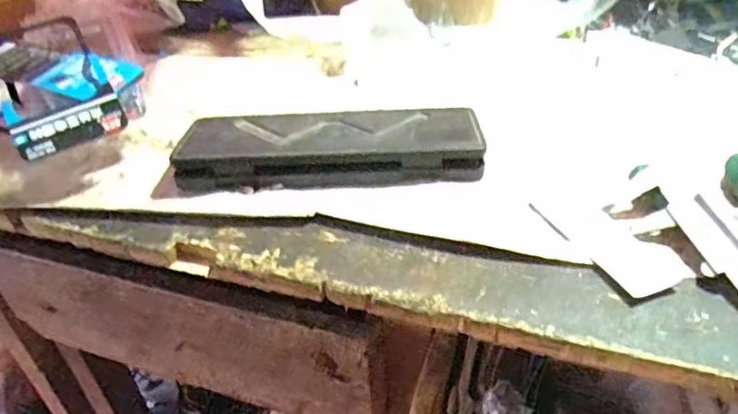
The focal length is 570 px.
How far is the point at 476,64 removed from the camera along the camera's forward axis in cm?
57.9

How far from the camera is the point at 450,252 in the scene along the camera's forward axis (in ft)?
1.230

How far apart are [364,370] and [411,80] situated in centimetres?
28.8

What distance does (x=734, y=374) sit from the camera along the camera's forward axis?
29.1 centimetres

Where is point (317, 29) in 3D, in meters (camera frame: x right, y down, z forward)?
(-0.052, -0.178, 0.576)

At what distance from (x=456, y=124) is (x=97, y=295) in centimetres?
34.2

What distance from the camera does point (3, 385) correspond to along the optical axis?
3.383ft

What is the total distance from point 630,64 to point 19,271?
0.593 metres

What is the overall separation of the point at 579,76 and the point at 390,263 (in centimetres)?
29.3

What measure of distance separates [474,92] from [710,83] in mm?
197

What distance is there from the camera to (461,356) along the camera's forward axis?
17.19 inches

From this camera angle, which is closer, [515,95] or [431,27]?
[515,95]

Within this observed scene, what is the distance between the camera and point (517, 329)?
32.5 centimetres

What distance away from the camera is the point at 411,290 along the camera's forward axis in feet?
1.149

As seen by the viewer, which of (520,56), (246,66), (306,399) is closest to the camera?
(306,399)

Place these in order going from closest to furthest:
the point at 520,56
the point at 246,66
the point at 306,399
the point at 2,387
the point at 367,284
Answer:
the point at 367,284, the point at 306,399, the point at 520,56, the point at 246,66, the point at 2,387

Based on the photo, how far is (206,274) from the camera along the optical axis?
39.7 centimetres

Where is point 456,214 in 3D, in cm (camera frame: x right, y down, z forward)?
(6.2, 0.5, 40.4)

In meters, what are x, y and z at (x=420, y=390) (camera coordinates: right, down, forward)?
(0.036, 0.128, 0.398)

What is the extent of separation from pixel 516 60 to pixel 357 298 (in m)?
0.334

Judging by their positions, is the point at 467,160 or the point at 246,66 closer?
the point at 467,160

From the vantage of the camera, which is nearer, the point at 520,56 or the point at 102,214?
the point at 102,214

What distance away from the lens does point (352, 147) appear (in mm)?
438
